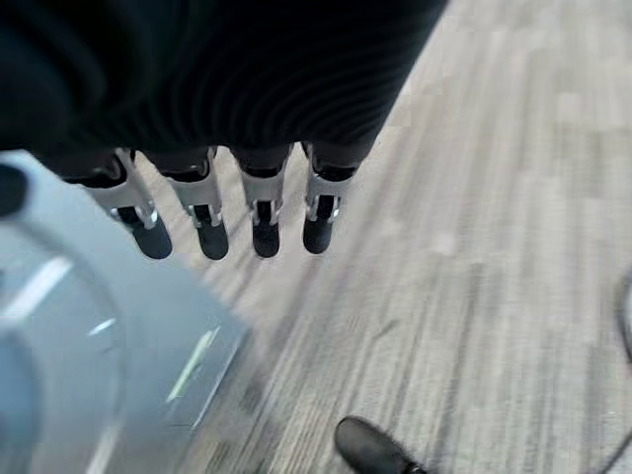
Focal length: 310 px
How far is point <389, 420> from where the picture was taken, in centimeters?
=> Around 51.2 centimeters.
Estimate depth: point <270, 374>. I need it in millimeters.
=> Point <270, 374> sits about 575 millimeters away.
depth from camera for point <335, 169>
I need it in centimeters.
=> Roughly 10.3 centimeters from the viewpoint.
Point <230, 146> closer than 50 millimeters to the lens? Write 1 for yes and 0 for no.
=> 0
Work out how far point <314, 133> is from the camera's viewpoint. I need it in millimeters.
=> That's 67 millimeters.
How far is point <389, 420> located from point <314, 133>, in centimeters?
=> It's about 55.6 centimeters.
